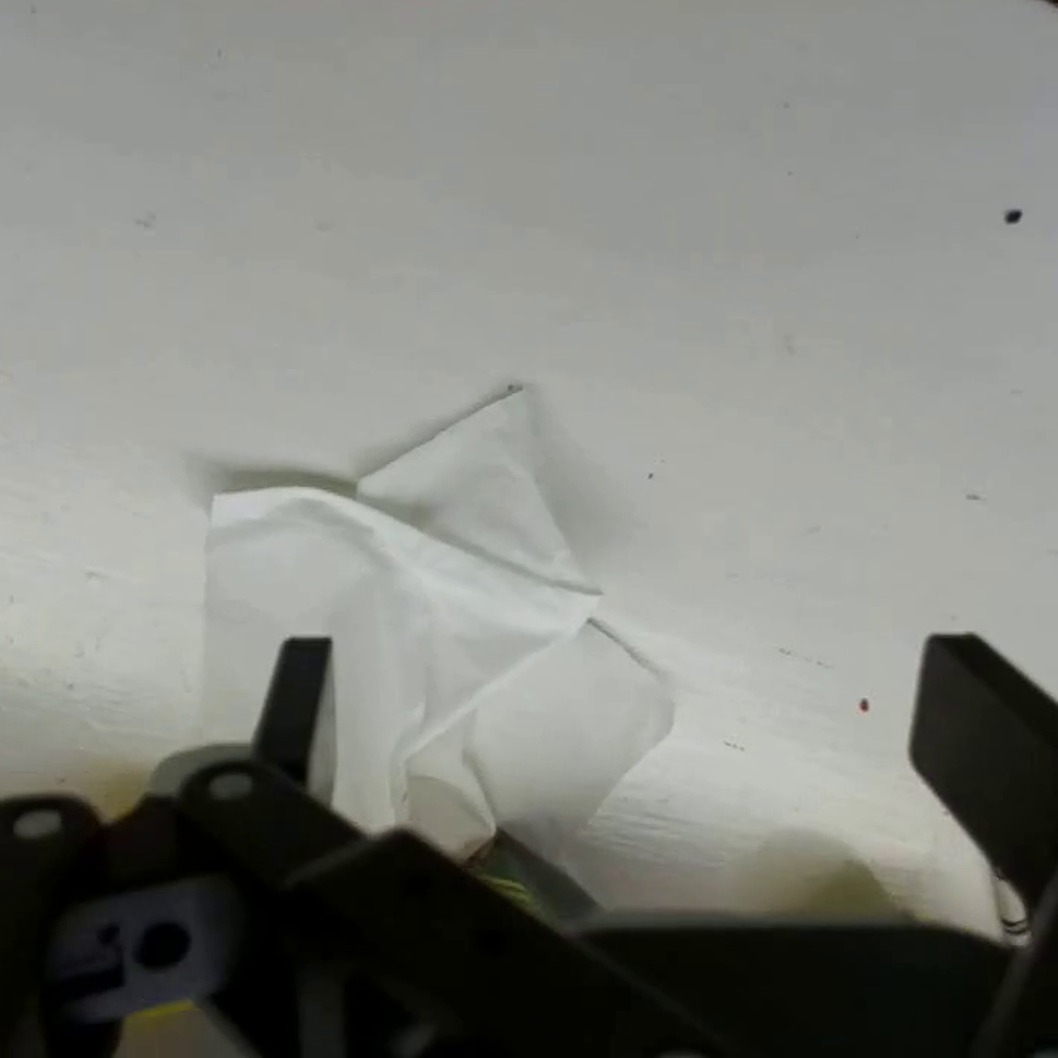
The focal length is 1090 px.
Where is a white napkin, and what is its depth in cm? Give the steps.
Location: (447, 647)
Opposite edges: (357, 484), (482, 842)
Apparent span = √((482 − 357)² + (842 − 484)²) = 379 px
Real span ≈ 12.6 cm
Distance = focal length × real span ÷ apparent span = 1090 × 12.6 ÷ 379 = 36.2 cm
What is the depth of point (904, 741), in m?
0.389
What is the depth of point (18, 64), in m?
0.302
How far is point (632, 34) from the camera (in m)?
0.324
